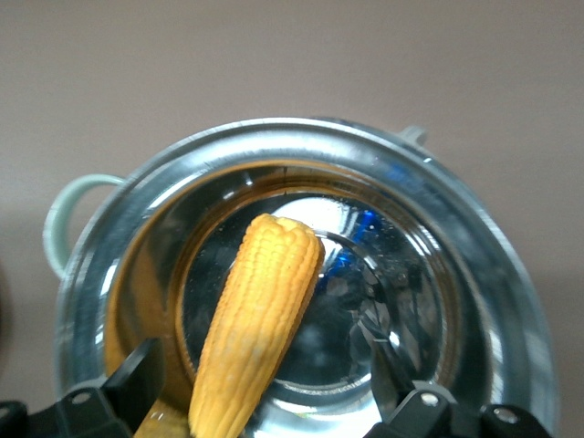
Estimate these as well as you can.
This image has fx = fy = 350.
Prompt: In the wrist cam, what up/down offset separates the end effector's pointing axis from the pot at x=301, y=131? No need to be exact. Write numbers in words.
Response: up: one hundred millimetres

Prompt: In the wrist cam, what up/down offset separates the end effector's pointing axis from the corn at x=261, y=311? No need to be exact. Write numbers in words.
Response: up: seven millimetres

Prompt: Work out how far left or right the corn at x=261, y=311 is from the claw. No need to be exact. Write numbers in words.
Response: left: seven millimetres

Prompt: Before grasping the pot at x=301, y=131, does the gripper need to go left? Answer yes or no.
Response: no

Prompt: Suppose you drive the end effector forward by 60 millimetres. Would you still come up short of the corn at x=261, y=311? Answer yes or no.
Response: no

